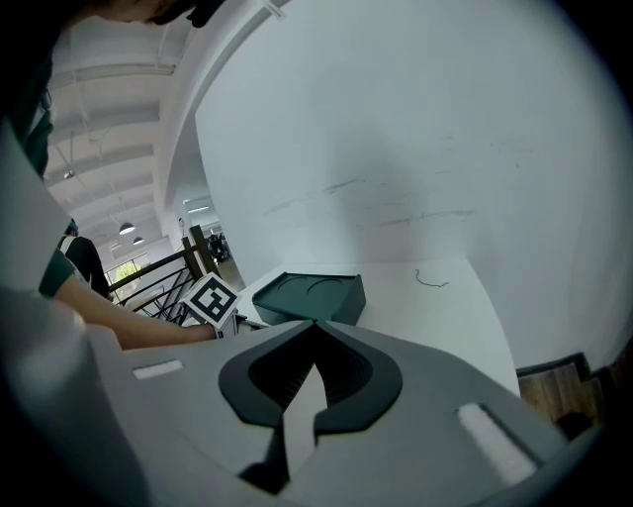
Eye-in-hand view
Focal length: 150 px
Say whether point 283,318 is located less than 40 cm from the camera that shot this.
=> yes
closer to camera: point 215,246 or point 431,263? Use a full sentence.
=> Weighing point 215,246 against point 431,263 for camera distance, the nearer is point 431,263.
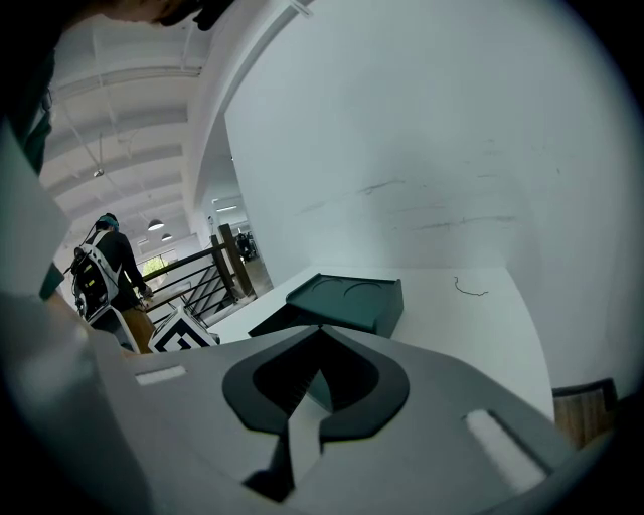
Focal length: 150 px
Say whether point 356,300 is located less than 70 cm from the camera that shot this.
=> yes
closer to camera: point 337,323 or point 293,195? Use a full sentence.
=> Weighing point 337,323 against point 293,195 for camera distance, the nearer is point 337,323.
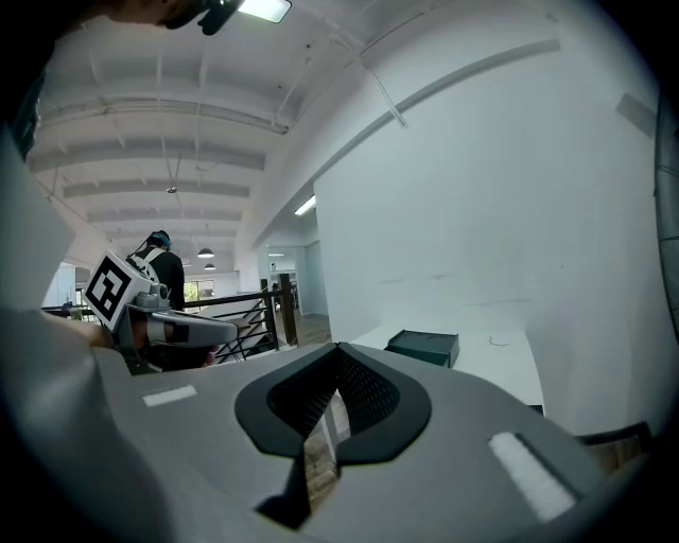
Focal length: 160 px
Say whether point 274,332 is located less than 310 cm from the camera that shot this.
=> yes
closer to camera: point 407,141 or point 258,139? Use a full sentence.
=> Weighing point 407,141 against point 258,139 for camera distance, the nearer is point 407,141.
